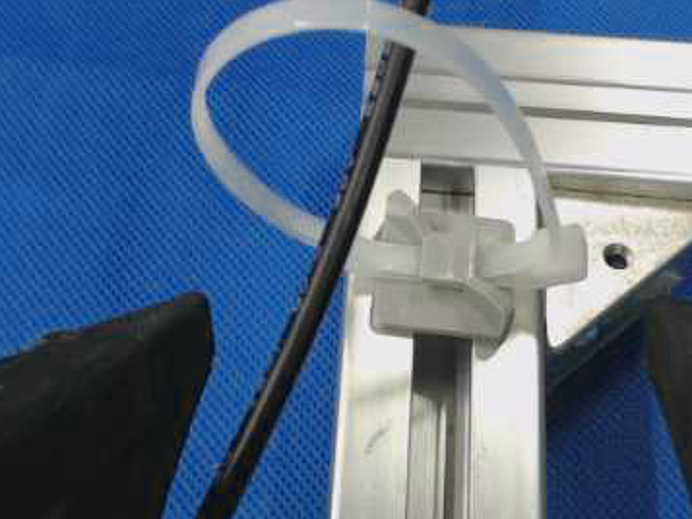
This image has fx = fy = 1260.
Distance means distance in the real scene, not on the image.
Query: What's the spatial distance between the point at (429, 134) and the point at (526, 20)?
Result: Roughly 63 millimeters.
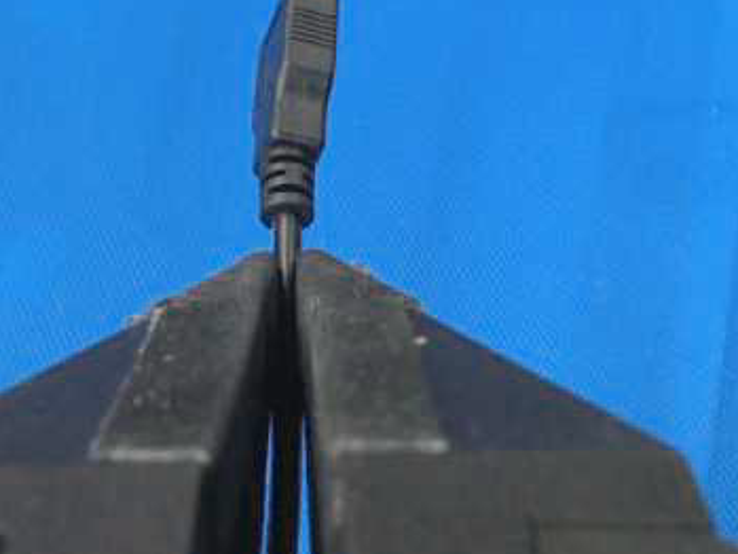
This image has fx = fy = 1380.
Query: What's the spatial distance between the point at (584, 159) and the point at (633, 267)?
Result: Roughly 28 millimeters.
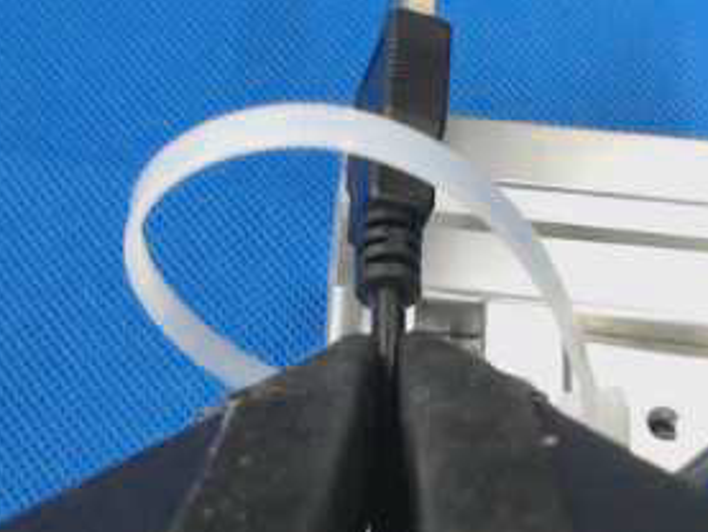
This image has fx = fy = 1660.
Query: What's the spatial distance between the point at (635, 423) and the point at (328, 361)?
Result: Roughly 63 millimeters.
